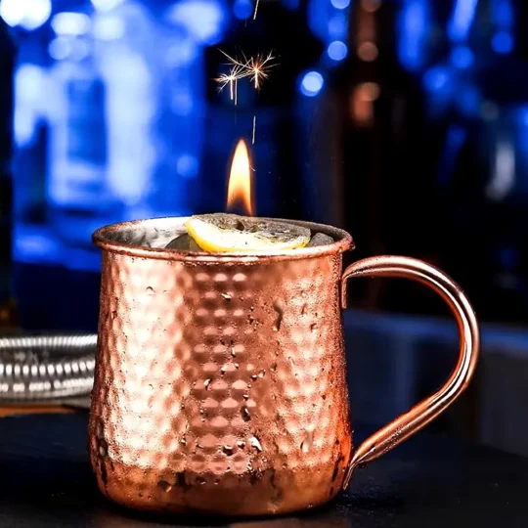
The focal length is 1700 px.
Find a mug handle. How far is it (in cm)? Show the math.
Location: (457, 374)
Edges: (345, 488), (429, 265)
Apparent size = √((429 − 345)² + (488 − 265)²) = 238 px
Physical size ≈ 8.3 cm
Depth = focal length × physical size ÷ apparent size = 1700 × 8.3 ÷ 238 = 59.3 cm
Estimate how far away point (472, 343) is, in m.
0.59
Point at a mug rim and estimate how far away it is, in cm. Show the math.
Location: (223, 257)
Edges: (92, 240), (354, 245)
Apparent size = √((354 − 92)² + (245 − 240)²) = 262 px
Physical size ≈ 8.7 cm
Depth = focal length × physical size ÷ apparent size = 1700 × 8.7 ÷ 262 = 56.5 cm
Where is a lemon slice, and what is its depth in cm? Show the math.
Location: (244, 234)
Edges: (187, 230), (309, 239)
Apparent size = √((309 − 187)² + (239 − 230)²) = 122 px
Physical size ≈ 4.3 cm
Depth = focal length × physical size ÷ apparent size = 1700 × 4.3 ÷ 122 = 59.9 cm
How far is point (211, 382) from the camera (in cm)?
56.1
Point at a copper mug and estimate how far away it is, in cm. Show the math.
Location: (239, 374)
Edges: (95, 388), (476, 347)
Apparent size = √((476 − 95)² + (388 − 347)²) = 383 px
Physical size ≈ 12.8 cm
Depth = focal length × physical size ÷ apparent size = 1700 × 12.8 ÷ 383 = 56.8 cm
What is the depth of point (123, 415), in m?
0.57
